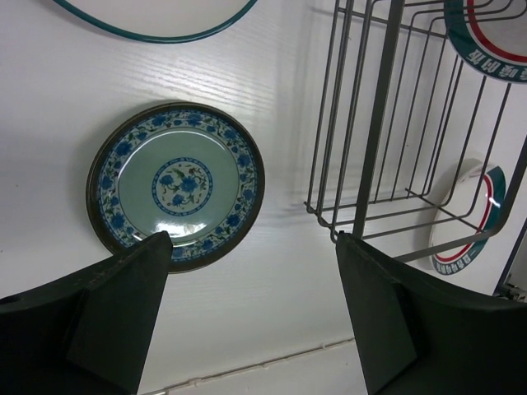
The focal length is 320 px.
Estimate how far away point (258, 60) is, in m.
0.283
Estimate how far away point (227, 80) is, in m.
0.275
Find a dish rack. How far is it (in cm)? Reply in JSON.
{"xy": [422, 80], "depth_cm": 39.0}
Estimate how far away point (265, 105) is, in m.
0.300
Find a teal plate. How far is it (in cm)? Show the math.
Pixel: (178, 170)
Opposite edges: (95, 157), (258, 212)
Span in the image = √((258 - 95)² + (212 - 157)²) = 172 px
True span ≈ 15.0 cm
Distance = focal length · true span / span in the image = 320 · 15.0 / 172 = 27.9 cm
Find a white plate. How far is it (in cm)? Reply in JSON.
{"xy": [152, 20], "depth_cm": 23.1}
